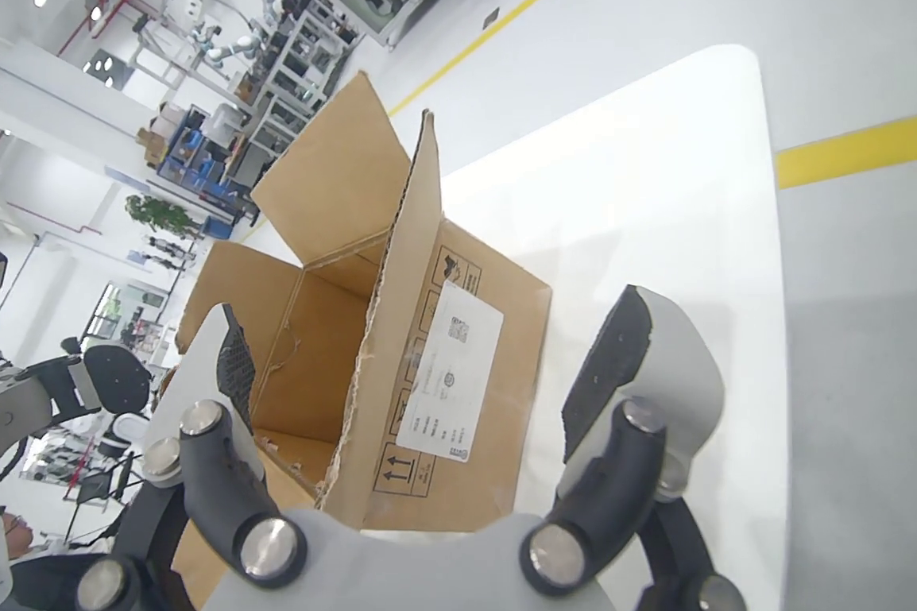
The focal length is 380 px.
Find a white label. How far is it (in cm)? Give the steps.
Pixel: (448, 392)
Edges: (430, 454), (477, 298)
Size in pixels = √((477 - 430)² + (454 - 298)²) = 163 px
Physical size ≈ 12.6 cm
Depth = focal length × physical size / size in pixels = 380 × 12.6 / 163 = 29.4 cm
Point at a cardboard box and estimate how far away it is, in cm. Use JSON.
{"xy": [335, 330], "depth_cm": 59.6}
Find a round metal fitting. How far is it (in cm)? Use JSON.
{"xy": [201, 415], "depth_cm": 7.2}
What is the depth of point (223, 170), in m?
4.980
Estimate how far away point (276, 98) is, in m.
4.622
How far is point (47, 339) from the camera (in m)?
5.283
